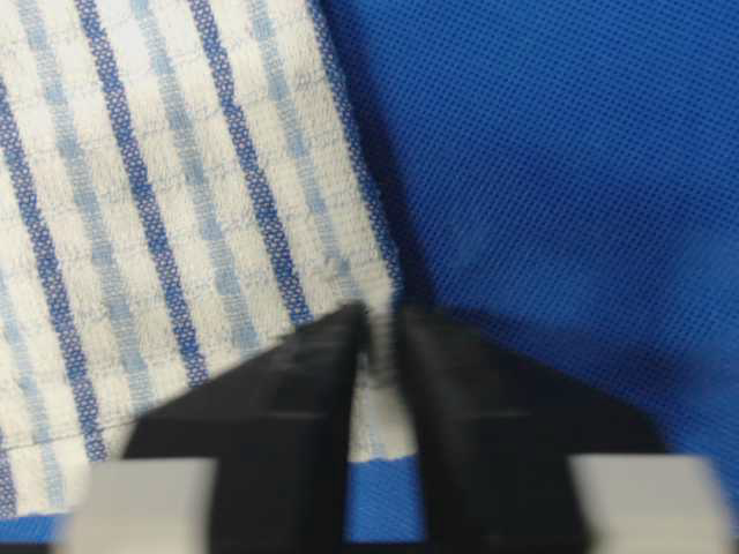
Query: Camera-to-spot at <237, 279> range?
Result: 172 mm
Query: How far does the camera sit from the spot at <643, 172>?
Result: 163 mm
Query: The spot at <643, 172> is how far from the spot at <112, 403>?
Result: 132 mm
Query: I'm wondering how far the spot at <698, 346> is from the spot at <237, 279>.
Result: 104 mm
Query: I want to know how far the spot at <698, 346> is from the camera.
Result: 164 mm
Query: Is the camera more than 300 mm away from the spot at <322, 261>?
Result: no
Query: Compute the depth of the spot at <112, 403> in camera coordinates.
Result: 178 mm
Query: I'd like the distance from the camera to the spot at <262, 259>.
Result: 171 mm
